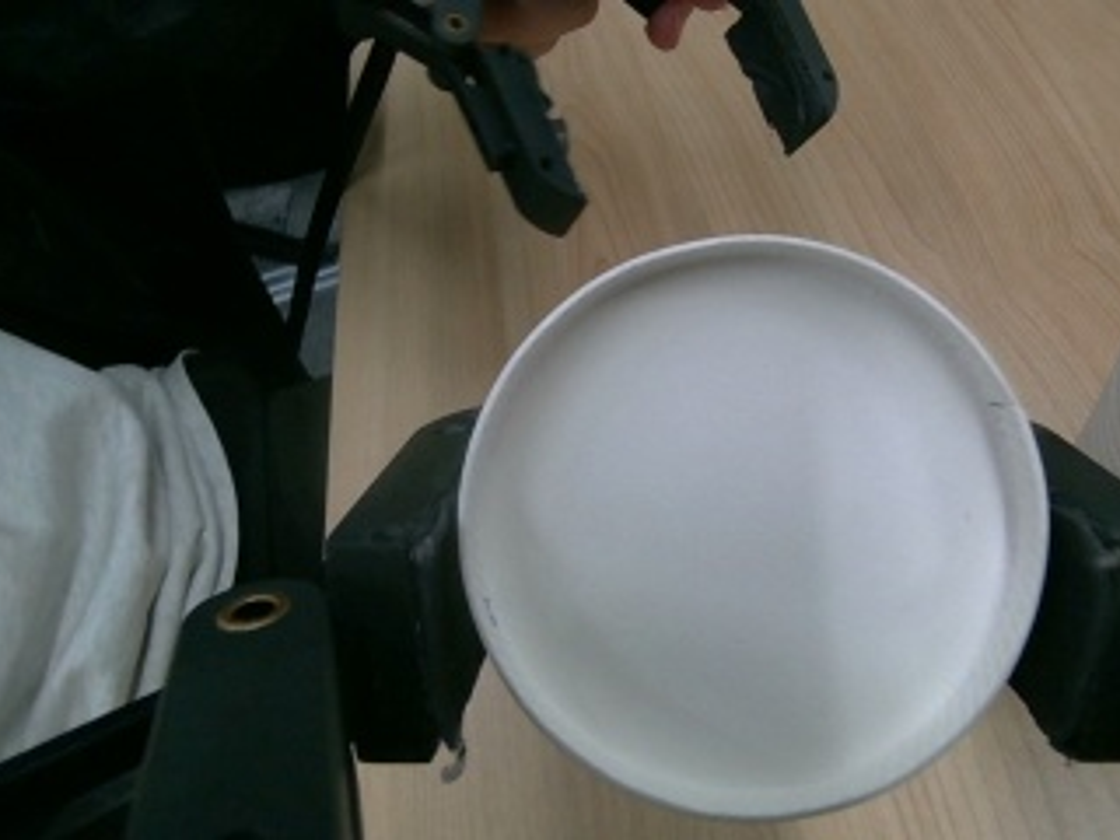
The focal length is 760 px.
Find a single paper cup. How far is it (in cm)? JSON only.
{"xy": [757, 526], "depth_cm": 7.6}
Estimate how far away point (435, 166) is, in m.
0.39
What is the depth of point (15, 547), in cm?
24.8
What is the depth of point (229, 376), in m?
0.38
